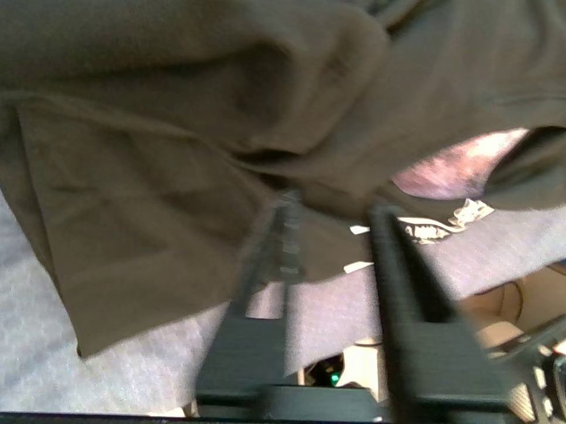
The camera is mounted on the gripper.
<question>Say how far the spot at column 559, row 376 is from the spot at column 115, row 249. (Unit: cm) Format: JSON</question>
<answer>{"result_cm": 52.7}</answer>
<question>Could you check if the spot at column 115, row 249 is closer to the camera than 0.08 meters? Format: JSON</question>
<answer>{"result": false}</answer>
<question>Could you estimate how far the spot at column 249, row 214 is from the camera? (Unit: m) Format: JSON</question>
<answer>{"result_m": 0.182}</answer>
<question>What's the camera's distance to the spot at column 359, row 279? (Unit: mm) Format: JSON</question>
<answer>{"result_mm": 251}</answer>
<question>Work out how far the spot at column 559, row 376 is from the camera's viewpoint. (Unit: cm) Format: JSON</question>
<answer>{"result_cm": 44.5}</answer>
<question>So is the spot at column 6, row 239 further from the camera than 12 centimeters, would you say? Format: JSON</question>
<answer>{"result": true}</answer>
